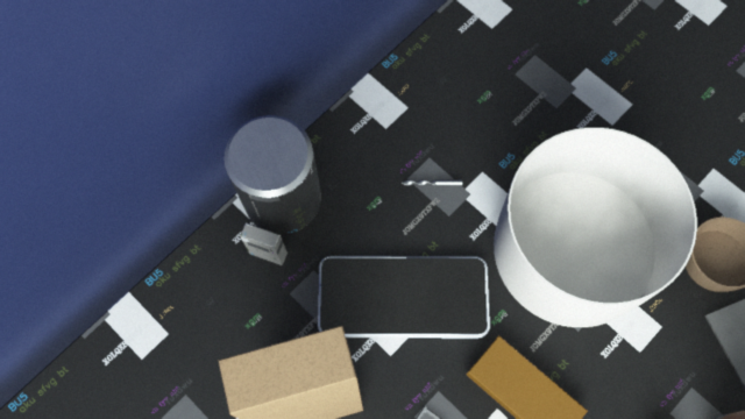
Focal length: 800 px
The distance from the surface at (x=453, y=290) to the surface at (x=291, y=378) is 10 inches.
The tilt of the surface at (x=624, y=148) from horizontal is 90 deg.
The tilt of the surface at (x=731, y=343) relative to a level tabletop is 0 deg.
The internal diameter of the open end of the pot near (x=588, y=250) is 6 inches.
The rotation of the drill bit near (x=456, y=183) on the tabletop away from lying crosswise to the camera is 0 deg.
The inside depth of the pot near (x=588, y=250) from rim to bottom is 4 inches.
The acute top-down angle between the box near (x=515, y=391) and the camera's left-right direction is 42 deg.
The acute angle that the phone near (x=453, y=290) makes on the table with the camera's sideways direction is 0 deg.
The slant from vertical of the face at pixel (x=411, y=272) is 90 deg.
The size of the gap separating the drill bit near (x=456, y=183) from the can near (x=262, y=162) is 3 inches.
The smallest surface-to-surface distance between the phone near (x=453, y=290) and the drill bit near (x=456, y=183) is 3 inches.
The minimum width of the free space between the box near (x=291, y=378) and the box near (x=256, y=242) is 4 inches.
